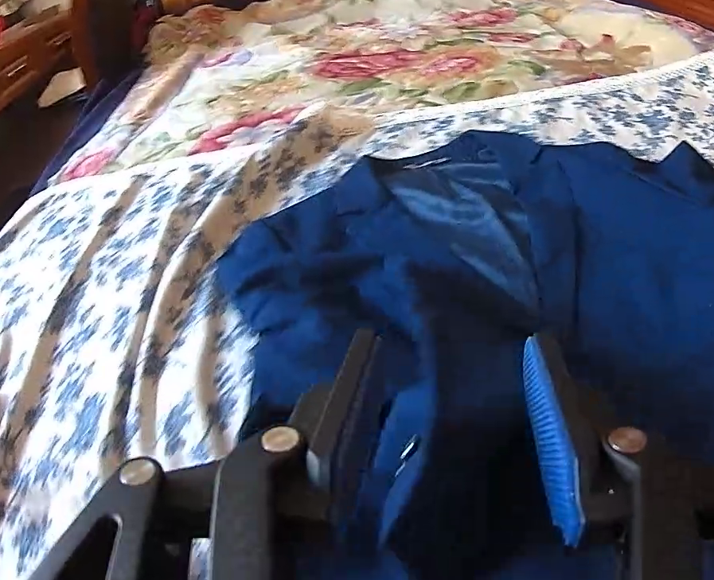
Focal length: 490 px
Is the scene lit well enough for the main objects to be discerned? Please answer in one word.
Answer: Yes
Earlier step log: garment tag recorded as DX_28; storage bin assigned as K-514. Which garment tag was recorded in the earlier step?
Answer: The recorded garment tag was DX_28.
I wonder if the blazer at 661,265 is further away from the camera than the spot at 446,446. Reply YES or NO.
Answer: YES
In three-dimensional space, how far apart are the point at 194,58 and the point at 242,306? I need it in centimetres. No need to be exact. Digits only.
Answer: 99
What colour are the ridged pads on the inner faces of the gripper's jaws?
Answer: The ridged pads are blue.
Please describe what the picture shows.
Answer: The picture shows a dark blue jacket laid out on a bed with floral-patterned fabrics, with the two jaws of a gripper positioned over it.
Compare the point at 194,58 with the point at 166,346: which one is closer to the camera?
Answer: point at 166,346
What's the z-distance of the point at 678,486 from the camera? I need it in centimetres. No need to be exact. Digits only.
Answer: 6
